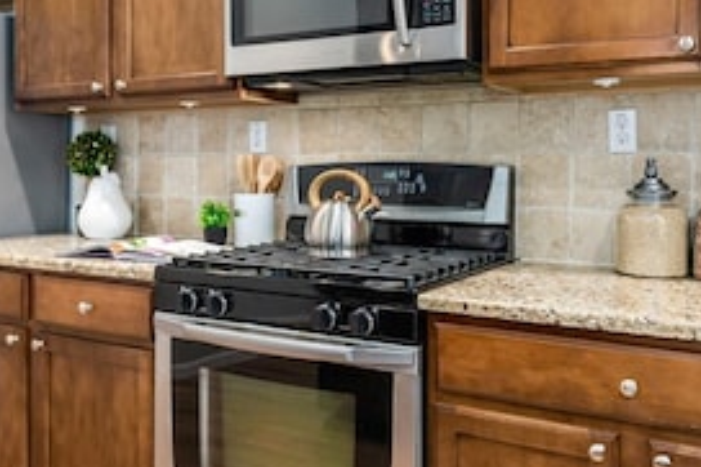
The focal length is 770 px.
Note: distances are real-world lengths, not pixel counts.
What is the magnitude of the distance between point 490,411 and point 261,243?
3.46 ft

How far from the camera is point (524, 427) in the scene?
1.54 m

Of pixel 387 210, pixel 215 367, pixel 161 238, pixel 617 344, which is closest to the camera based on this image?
pixel 617 344

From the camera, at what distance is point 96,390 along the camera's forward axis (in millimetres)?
2241

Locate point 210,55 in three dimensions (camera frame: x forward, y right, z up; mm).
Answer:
(2309, -424, 545)

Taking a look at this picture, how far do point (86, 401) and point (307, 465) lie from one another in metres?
0.79

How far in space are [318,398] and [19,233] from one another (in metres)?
1.68

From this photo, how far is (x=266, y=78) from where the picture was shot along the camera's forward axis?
2.20m

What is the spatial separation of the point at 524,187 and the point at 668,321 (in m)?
0.83

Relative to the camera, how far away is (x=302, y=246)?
2275 millimetres

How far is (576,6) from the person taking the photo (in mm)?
1717

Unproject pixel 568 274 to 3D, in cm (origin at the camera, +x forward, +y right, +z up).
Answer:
(192, 55, -10)

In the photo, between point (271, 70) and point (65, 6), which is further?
point (65, 6)

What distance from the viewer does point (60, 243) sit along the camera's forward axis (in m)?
2.70

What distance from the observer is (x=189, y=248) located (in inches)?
98.6

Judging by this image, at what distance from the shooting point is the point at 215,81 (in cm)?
230

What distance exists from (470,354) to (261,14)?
3.70 ft

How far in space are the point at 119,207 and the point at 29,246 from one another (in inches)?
13.4

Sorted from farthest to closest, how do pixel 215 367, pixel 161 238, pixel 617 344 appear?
pixel 161 238, pixel 215 367, pixel 617 344

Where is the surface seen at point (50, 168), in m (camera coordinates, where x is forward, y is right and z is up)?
(3.05, -1.17, 0.26)

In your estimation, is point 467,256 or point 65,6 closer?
point 467,256

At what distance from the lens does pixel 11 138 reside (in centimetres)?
288

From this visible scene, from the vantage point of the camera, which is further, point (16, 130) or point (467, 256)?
point (16, 130)
